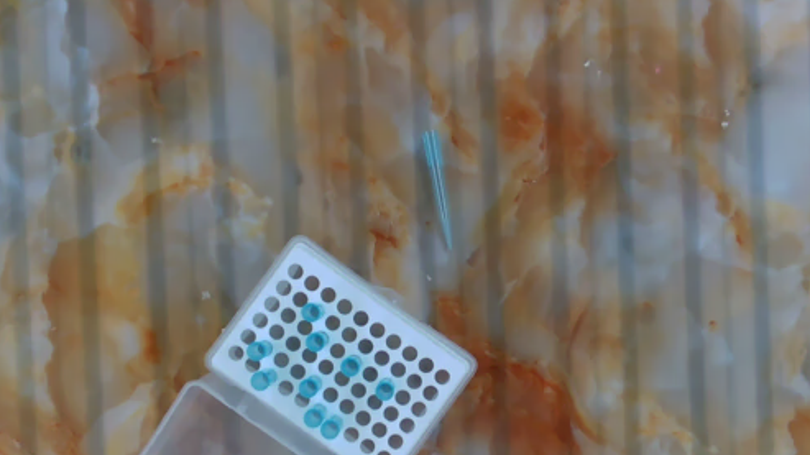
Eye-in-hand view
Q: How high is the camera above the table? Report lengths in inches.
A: 17.3in
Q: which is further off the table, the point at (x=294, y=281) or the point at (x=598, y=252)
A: the point at (x=294, y=281)
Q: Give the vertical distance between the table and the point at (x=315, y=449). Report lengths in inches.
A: 1.9in
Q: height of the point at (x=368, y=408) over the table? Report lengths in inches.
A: 2.2in
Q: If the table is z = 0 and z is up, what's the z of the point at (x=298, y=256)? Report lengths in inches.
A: 2.1in
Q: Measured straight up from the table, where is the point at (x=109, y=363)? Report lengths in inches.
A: 0.0in
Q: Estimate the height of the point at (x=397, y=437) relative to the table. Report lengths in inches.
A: 2.1in
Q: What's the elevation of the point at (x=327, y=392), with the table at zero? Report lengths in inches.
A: 2.2in
